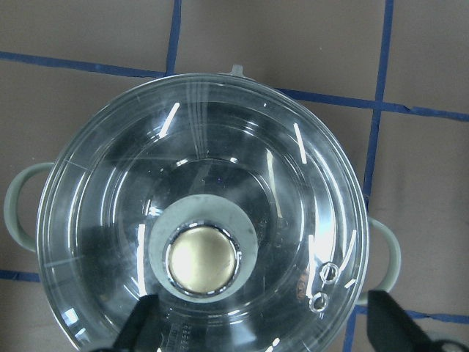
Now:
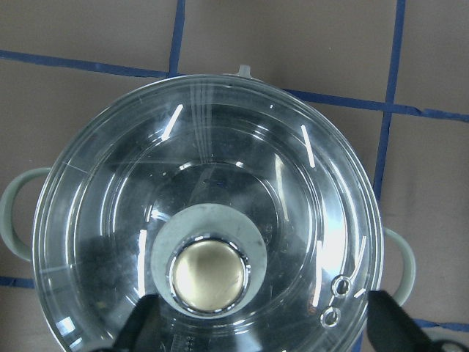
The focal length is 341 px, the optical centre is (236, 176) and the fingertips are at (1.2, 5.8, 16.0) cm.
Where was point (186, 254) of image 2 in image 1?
[181, 240]
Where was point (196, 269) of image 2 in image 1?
[191, 254]
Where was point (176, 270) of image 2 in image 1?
[172, 255]
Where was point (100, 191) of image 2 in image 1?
[100, 186]
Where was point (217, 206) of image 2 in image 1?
[210, 196]
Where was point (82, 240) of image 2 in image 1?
[84, 230]
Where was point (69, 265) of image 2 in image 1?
[71, 253]
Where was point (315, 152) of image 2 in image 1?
[305, 147]
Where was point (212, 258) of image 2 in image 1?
[205, 244]
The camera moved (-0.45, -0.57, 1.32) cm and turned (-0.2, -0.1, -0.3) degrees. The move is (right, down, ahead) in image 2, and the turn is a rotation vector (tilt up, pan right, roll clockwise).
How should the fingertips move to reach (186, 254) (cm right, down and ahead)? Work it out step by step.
In image 1: (181, 240)
Lens distortion: small
Without the rotation = (181, 240) rotated by (0.2, 0.1, 0.3) degrees = (181, 238)
Shift in y = 238 − 254 = -16 px
Pixels from centre = 238 − 176 = 62 px
Depth = (focal length × move down − pixels from centre × move ahead) ÷ shift = (341 × (-0.57) − 62 × 1.32) ÷ (-16) = (-194.37 − 81.84) ÷ (-16) = -276.21 ÷ (-16) = 17.3 cm
Right of the camera = (x − centre x) × depth ÷ focal length = (186 − 236) × 17.3 ÷ 341 = -2.5 cm
Down from the camera = (y − centre y) × depth ÷ focal length = (254 − 176) × 17.3 ÷ 341 = 4.0 cm
From the fingertips = (right, down, depth) − fingertips = (-2.5, 4.0, 17.3) − (1.2, 5.8, 16.0) = (-3.7, -1.8, 1.3) cm
Between the fingers? maybe
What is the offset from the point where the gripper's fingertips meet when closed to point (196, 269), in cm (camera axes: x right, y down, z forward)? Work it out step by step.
In image 1: (191, 254)
Lens distortion: small
Without the rotation = (191, 254) rotated by (0.2, 0.1, 0.3) degrees = (191, 252)
Shift in y = 252 − 269 = -17 px
Pixels from centre = 252 − 176 = 76 px
Depth = (focal length × move down − pixels from centre × move ahead) ÷ shift = (341 × (-0.57) − 76 × 1.32) ÷ (-17) = (-194.37 − 100.32) ÷ (-17) = -294.69 ÷ (-17) = 17.3 cm
Right of the camera = (x − centre x) × depth ÷ focal length = (196 − 236) × 17.3 ÷ 341 = -2.0 cm
Down from the camera = (y − centre y) × depth ÷ focal length = (269 − 176) × 17.3 ÷ 341 = 4.7 cm
From the fingertips = (right, down, depth) − fingertips = (-2.0, 4.7, 17.3) − (1.2, 5.8, 16.0) = (-3.2, -1.1, 1.3) cm
Between the fingers? maybe
